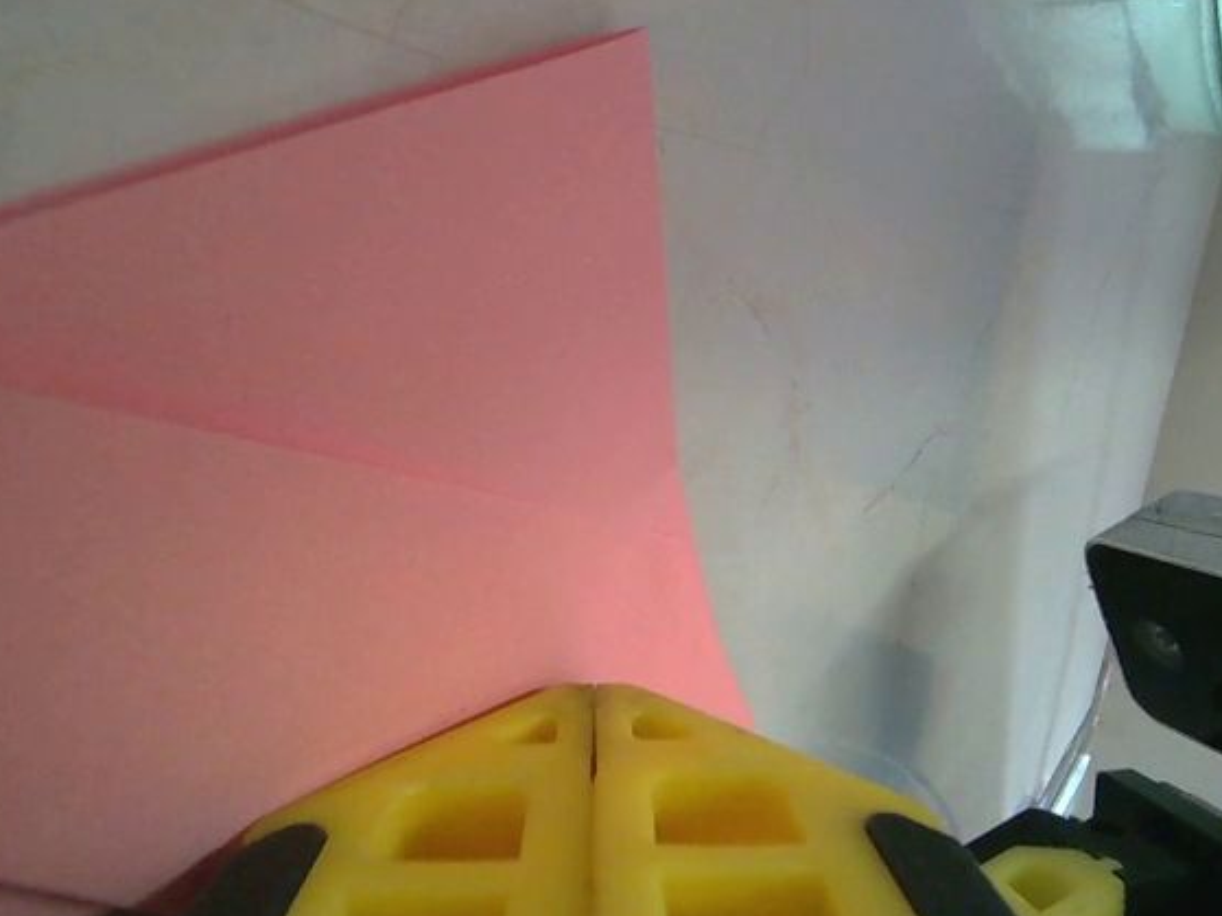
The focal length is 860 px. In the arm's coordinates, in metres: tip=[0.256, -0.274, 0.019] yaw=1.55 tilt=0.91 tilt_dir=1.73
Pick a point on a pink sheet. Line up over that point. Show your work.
Pink sheet: pixel (280, 433)
Going straight down, the gripper lands at: (565, 714)
Error right in the image ≈ -0.030 m
Error up in the image ≈ 0.042 m
Image right, in the arm's axes = (cos(yaw), sin(yaw)) = (cos(1.55), sin(1.55)) = (0.021, 1.000)
Image up, in the arm's axes = (-sin(yaw), cos(yaw)) = (-1.000, 0.021)
Move = error right · image right + error up · image up = -0.030 · (0.021, 1.000) + 0.042 · (-1.000, 0.021) = (-0.043, -0.029) m
Target = tip + move = (0.256, -0.274) + (-0.043, -0.029) = (0.213, -0.303) m
Distance to move = √((-0.043)² + (-0.029)²) = 0.052 m
Lined up before moving (within 0.02 m)? 0.052 ≥ 0.02, so no
